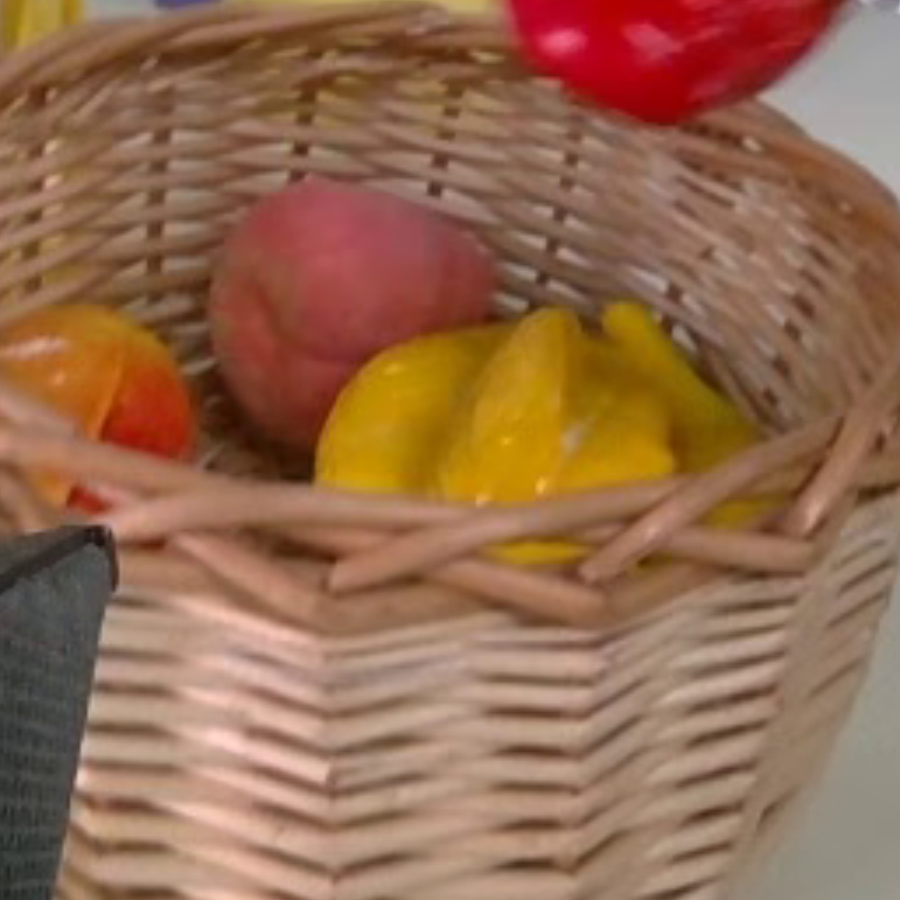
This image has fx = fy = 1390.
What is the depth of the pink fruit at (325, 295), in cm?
32.6
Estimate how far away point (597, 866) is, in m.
0.218
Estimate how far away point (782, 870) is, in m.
0.253
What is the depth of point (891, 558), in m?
0.220
